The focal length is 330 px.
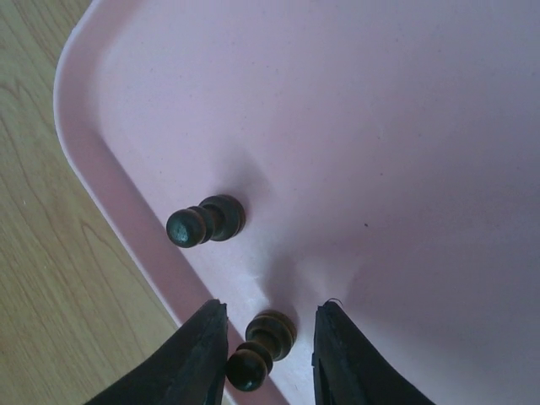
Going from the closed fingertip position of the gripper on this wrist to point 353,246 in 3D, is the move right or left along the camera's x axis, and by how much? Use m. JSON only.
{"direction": "right", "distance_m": 0.024}

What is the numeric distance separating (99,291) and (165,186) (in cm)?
6.0

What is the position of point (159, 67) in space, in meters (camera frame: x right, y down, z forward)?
(-0.039, -0.048, 0.116)

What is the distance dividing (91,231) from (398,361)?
0.126 m

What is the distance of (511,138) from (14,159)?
192mm

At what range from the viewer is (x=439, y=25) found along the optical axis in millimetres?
86

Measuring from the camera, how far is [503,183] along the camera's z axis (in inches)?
3.33

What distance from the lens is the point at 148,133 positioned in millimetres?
121

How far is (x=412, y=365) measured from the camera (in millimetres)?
97

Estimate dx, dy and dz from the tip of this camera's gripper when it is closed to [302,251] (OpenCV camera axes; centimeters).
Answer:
(0.9, -1.8, 1.0)

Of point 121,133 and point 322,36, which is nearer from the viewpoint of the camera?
point 322,36

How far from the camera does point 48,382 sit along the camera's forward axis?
0.159 m

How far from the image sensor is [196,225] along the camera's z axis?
0.089 metres

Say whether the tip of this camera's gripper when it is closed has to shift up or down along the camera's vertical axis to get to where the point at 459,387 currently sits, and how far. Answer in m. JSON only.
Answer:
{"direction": "down", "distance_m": 0.019}

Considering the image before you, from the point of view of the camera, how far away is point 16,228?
0.510ft

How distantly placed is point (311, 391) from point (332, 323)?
0.160ft

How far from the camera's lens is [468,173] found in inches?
3.43

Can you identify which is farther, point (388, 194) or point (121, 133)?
point (121, 133)

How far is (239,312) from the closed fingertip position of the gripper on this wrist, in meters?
0.024

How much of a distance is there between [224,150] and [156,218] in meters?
0.038

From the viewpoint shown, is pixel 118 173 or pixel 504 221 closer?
pixel 504 221

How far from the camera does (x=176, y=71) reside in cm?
11.4

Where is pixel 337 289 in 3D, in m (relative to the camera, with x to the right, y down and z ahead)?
(0.021, 0.027, 0.103)

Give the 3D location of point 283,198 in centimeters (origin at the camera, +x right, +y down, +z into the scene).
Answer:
(0.4, -0.1, 10.6)

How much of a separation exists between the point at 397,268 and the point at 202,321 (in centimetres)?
5.7
